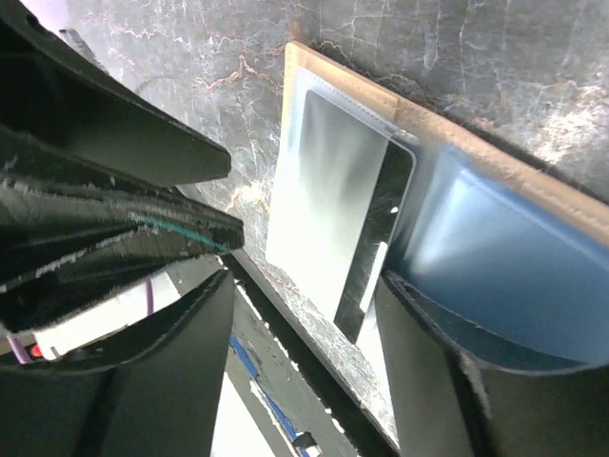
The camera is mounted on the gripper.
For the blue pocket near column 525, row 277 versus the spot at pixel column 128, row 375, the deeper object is the blue pocket near column 525, row 277.
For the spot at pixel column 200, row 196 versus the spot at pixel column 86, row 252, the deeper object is the spot at pixel column 200, row 196.
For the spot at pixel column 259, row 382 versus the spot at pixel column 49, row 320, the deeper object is the spot at pixel column 259, row 382.
